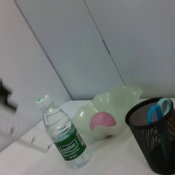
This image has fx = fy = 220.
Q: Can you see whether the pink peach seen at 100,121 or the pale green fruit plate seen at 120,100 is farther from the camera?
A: It's the pale green fruit plate.
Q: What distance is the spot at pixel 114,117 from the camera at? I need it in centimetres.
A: Maybe 62.8cm.
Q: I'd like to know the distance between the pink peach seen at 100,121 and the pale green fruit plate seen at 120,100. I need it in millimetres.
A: Close to 144mm.
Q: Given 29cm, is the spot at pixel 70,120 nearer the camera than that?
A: no
